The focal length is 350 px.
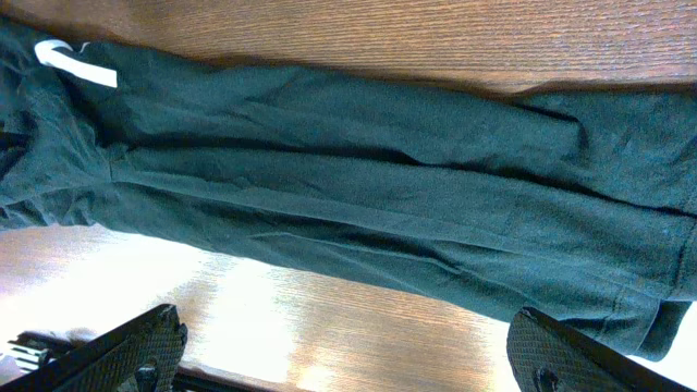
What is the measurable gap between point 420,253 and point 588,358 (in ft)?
0.718

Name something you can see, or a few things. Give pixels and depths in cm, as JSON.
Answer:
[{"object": "garment", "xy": [380, 186], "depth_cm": 26.9}]

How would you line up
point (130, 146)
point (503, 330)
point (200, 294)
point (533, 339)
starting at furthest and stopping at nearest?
1. point (200, 294)
2. point (130, 146)
3. point (503, 330)
4. point (533, 339)

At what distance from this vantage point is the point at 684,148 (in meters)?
0.207

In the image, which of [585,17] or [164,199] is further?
[164,199]

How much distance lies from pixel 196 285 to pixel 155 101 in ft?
0.654

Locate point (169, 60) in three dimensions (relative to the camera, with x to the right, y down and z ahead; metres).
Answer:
(-0.148, -0.113, 0.296)

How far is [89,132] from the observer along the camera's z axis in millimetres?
323

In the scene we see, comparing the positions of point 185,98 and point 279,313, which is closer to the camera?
point 185,98

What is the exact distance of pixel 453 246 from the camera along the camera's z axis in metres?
0.272

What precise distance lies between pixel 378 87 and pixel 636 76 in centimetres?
15.6

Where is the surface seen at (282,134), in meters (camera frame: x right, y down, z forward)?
(-0.051, -0.049, 0.285)

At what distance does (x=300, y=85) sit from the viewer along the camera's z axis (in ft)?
0.886

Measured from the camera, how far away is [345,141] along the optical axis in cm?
27.1

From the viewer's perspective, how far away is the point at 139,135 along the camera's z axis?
32.9 centimetres

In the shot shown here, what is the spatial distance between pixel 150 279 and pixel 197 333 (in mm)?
85

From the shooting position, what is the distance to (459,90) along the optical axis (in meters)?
0.241

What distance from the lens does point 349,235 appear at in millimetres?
299
